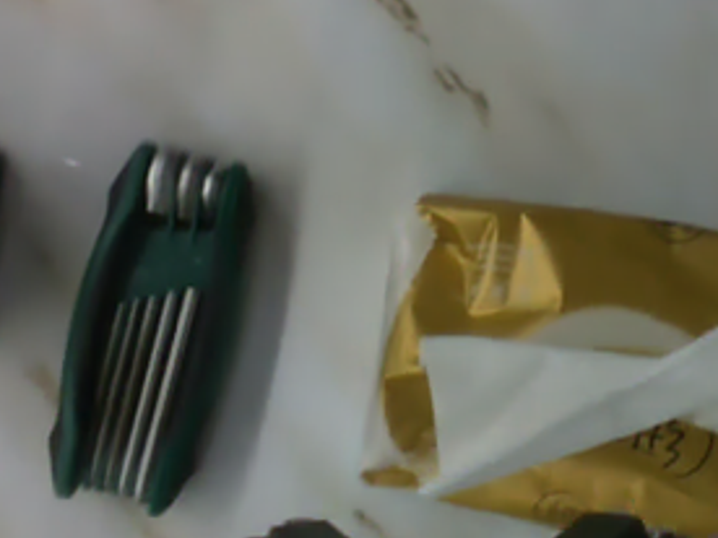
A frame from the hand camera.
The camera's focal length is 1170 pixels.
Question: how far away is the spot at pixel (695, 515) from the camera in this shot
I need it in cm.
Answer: Roughly 32.0 cm from the viewpoint.

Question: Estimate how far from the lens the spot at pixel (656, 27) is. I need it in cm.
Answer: 37.1 cm.

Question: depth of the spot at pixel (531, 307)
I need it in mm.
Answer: About 327 mm from the camera.

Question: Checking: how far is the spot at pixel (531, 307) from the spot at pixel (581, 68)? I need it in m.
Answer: The distance is about 0.093 m.

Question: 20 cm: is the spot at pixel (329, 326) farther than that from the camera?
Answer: Yes

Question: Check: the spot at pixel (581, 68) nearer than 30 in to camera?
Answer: Yes

